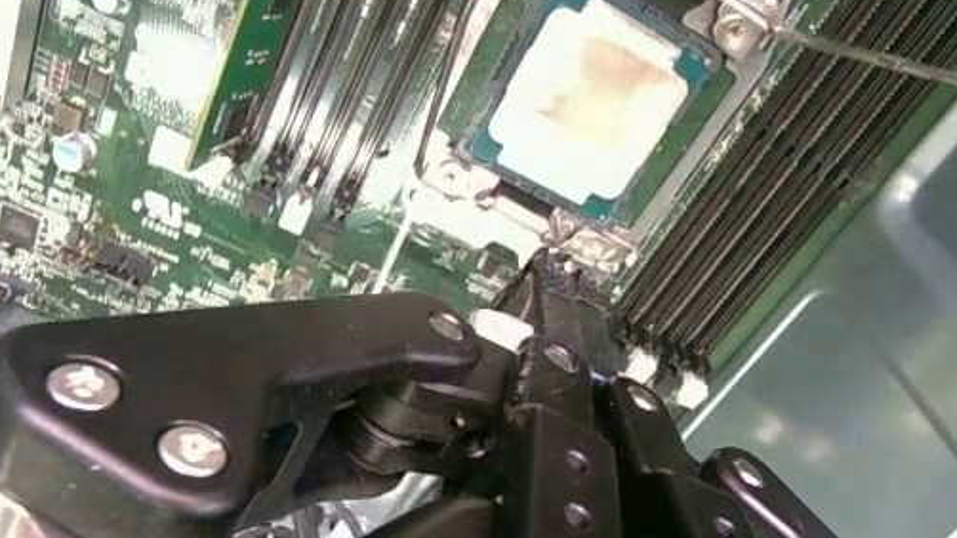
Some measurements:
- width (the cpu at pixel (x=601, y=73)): 4.3 centimeters
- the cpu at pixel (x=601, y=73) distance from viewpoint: 19.6 centimeters
